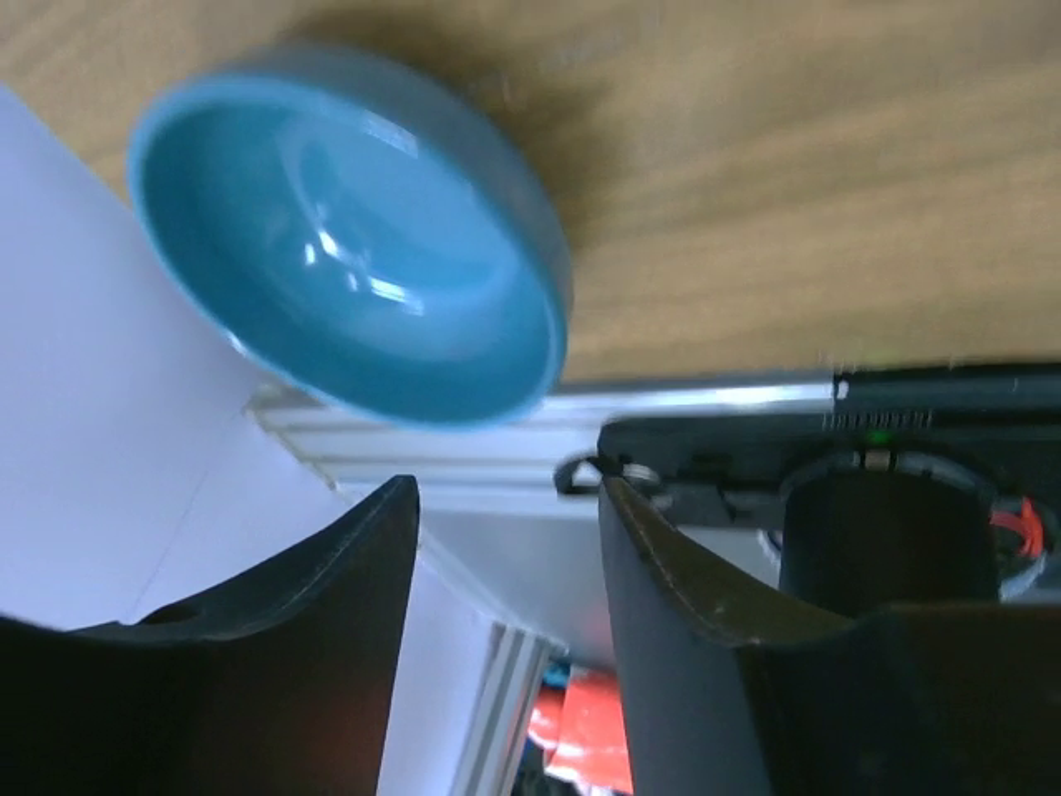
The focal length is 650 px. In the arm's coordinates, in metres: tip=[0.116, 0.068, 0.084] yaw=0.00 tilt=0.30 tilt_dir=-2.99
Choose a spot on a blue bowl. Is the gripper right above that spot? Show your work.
Blue bowl: at (343, 216)
Where the gripper would land: (549, 374)
Error right in the picture ≈ -0.076 m
Error up in the picture ≈ 0.008 m
Picture right, in the arm's axes = (cos(yaw), sin(yaw)) = (cos(0.00), sin(0.00)) = (1.000, 0.000)
Picture up, in the arm's axes = (-sin(yaw), cos(yaw)) = (0.000, 1.000)
Move = error right × picture right + error up × picture up = -0.076 × (1.000, 0.000) + 0.008 × (0.000, 1.000) = (-0.076, 0.008) m
Target = tip + move = (0.116, 0.068) + (-0.076, 0.008) = (0.040, 0.076) m
Length of the move = √((-0.076)² + 0.008²) = 0.076 m
Lined up (within 0.02 m)? 0.076 ≥ 0.02, so no
